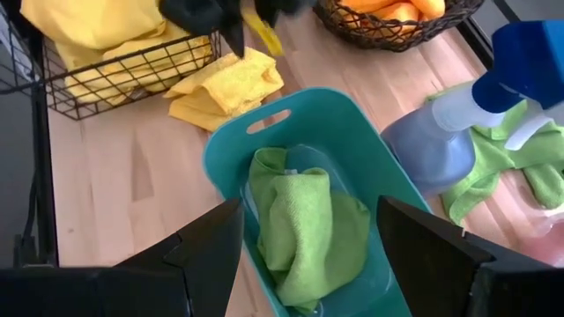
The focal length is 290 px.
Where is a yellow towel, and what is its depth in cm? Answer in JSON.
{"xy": [226, 89], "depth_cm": 39.6}
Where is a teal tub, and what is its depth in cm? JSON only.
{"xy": [328, 135], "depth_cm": 40.5}
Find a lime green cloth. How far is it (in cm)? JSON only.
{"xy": [539, 158], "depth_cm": 41.4}
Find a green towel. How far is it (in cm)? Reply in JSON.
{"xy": [314, 220], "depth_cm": 28.3}
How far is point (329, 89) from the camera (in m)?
0.332
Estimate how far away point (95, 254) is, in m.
0.374
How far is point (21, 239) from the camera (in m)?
0.349
